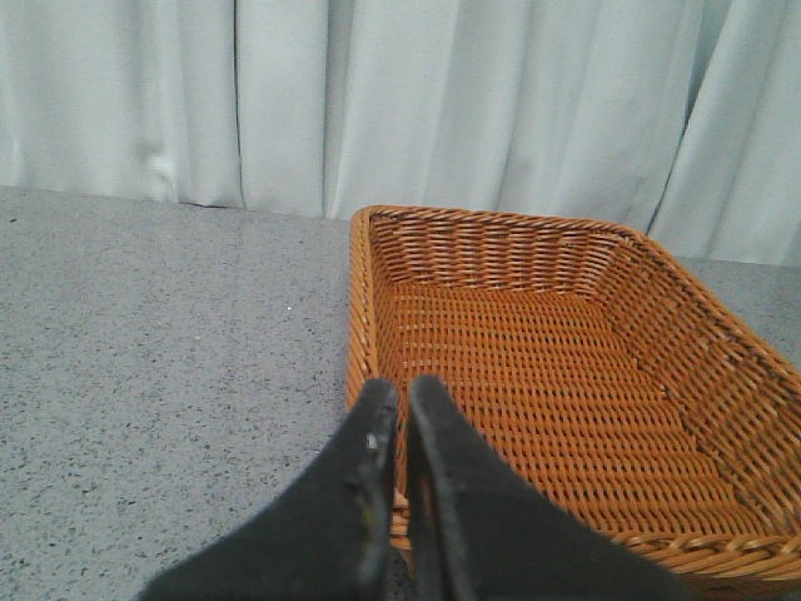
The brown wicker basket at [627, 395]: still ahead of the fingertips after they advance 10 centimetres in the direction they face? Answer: yes
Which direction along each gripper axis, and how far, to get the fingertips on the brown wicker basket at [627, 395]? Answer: 5.8 inches right, 5.4 inches down, 9.5 inches forward
